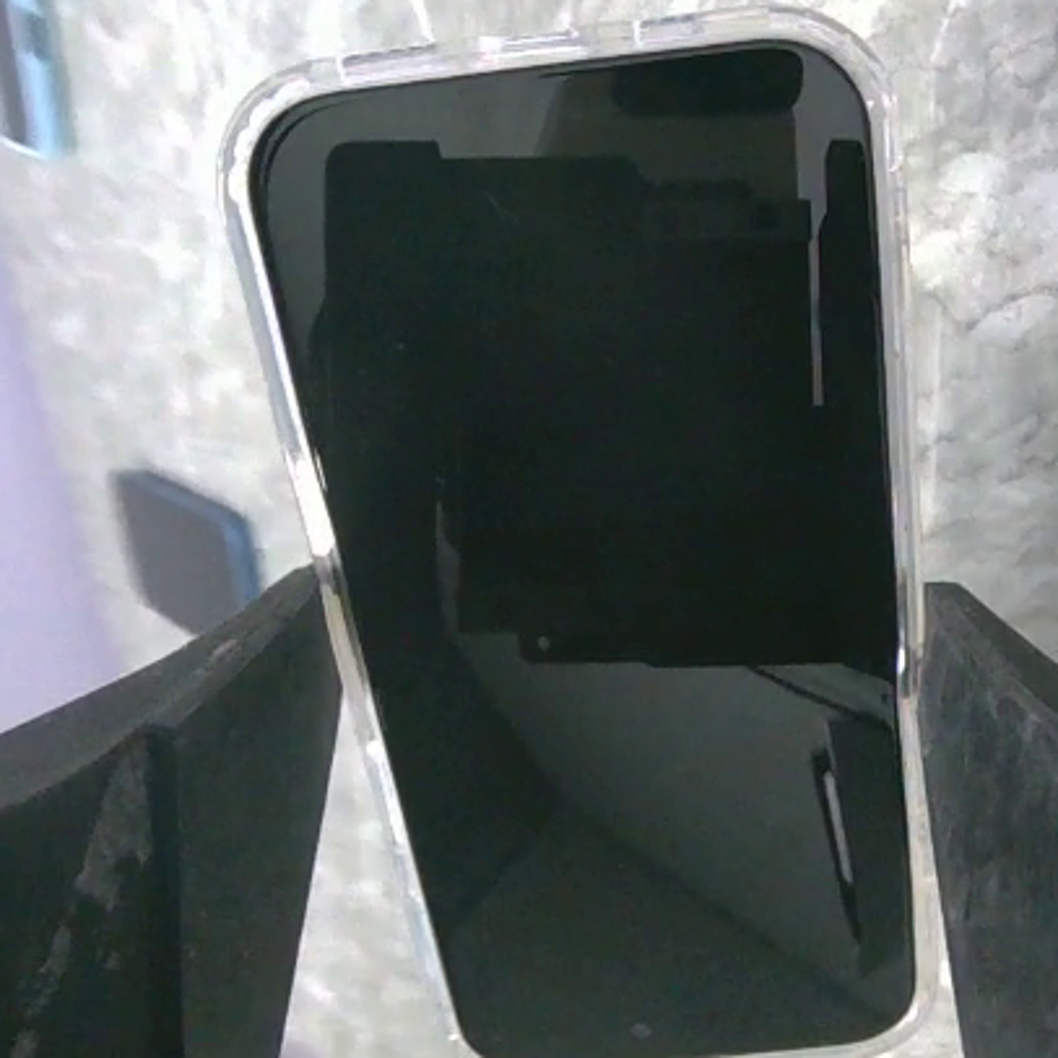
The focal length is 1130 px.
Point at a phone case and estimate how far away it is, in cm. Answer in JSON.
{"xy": [762, 24], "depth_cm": 11.5}
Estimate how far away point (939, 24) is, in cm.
17.9
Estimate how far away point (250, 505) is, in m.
0.45
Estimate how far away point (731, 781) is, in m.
0.14
